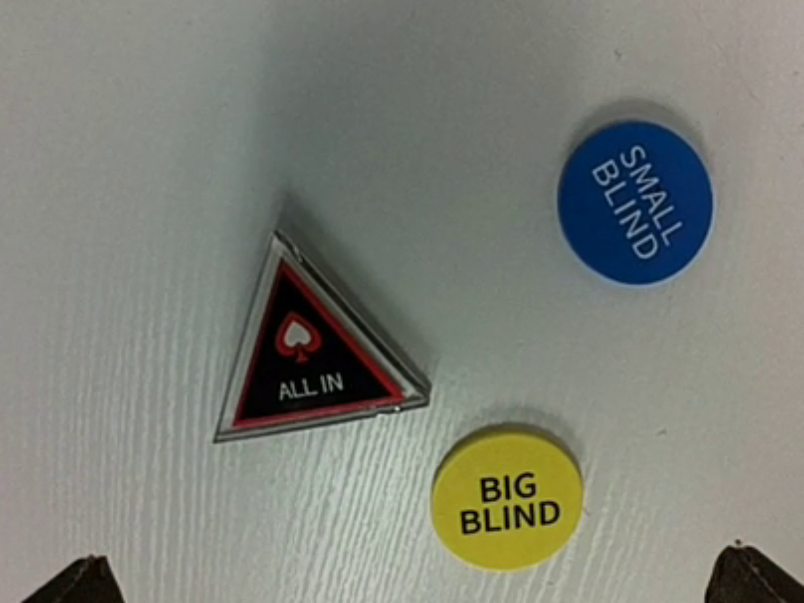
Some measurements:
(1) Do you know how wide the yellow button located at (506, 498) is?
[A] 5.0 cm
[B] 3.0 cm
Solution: [A]
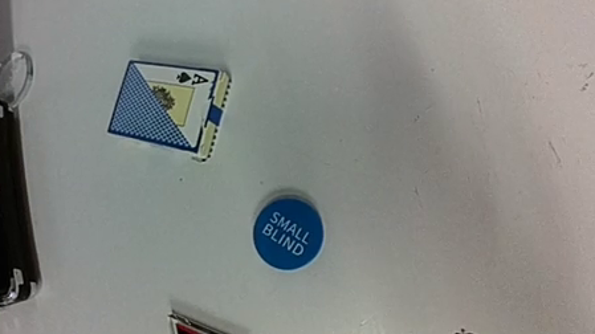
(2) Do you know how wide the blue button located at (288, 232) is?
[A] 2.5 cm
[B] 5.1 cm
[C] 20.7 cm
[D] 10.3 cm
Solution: [B]
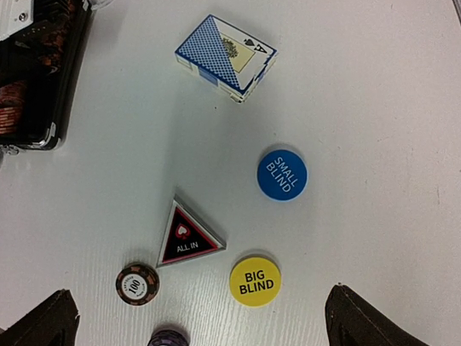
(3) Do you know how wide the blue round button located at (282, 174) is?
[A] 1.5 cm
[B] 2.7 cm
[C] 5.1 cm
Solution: [C]
